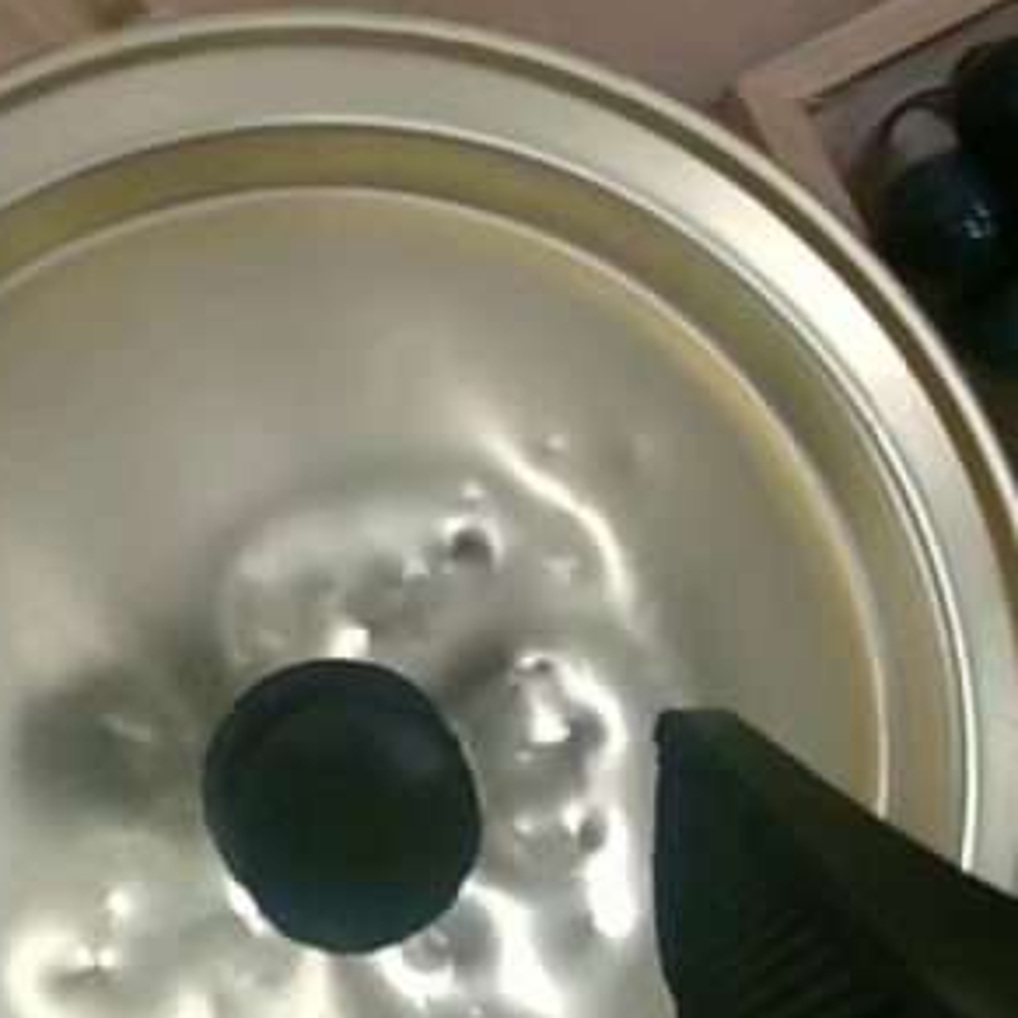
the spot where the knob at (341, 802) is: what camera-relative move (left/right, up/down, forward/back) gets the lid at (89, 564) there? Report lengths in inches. right by 1.2 / down by 0.8 / back by 1.0
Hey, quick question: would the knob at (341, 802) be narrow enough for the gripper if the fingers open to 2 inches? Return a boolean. True
